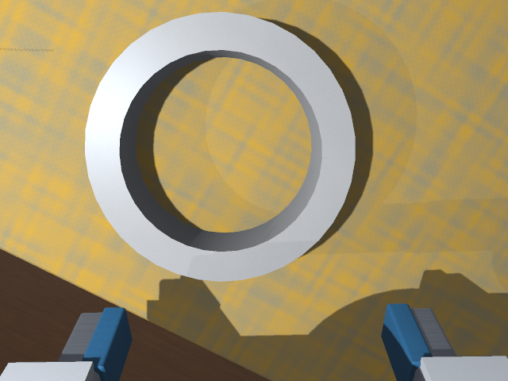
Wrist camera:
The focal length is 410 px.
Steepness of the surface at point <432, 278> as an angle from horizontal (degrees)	0
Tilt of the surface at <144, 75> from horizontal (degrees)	0
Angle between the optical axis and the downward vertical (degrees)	12
